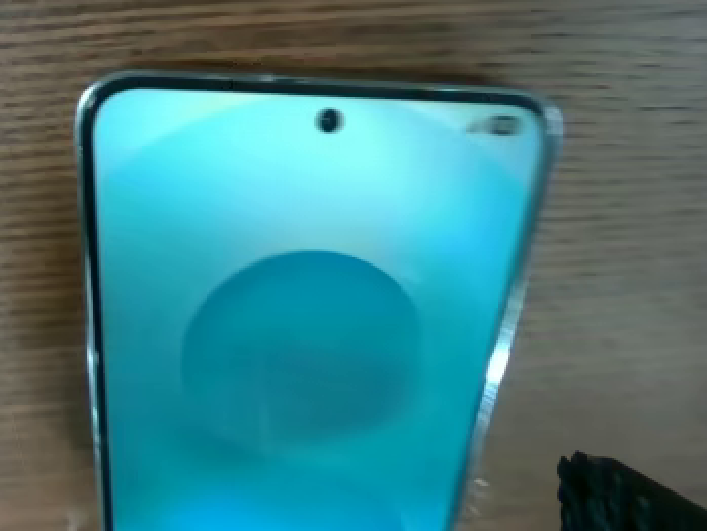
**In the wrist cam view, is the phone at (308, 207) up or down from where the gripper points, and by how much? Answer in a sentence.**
Looking through the wrist camera, the vertical separation between the gripper's forward line and the phone at (308, 207) is 0.033 m up.

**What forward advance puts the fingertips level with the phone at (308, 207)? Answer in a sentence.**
The approach-axis offset between the TCP and the phone at (308, 207) is 0.026 m.

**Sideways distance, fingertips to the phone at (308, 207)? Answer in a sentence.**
Measured left/right from the fingertips, the phone at (308, 207) sits 0.006 m right.

